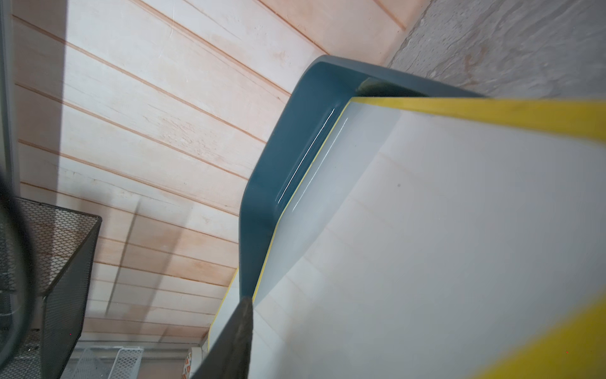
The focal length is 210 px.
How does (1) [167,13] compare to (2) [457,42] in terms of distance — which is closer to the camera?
(2) [457,42]

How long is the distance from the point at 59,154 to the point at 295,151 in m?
0.326

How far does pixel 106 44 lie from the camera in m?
0.226

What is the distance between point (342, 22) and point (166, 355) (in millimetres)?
778

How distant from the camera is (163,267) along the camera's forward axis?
0.416 meters

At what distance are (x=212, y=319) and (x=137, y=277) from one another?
22.0 centimetres

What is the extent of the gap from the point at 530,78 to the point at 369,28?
0.194 metres

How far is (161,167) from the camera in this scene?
1.025ft

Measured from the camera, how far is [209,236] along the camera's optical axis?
0.401m

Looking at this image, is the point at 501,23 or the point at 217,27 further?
the point at 217,27

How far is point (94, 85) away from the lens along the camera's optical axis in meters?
0.242

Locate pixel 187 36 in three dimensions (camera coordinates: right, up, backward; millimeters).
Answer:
(-136, 168, -240)

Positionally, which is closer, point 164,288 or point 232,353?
point 232,353

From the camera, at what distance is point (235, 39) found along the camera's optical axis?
25.2cm

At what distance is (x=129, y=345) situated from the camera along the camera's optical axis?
480mm

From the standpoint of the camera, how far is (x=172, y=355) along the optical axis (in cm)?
54.8

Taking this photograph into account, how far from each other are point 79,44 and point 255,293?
0.329 m

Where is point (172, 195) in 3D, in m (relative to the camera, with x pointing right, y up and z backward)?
(-0.218, -0.010, -0.341)

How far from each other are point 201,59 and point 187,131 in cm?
9.3

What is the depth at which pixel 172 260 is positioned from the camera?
41.2 cm

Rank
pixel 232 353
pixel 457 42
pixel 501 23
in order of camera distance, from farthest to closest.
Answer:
1. pixel 457 42
2. pixel 501 23
3. pixel 232 353

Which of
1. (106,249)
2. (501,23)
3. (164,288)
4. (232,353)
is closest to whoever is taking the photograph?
(232,353)

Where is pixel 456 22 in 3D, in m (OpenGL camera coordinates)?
(0.140, 0.142, -0.201)
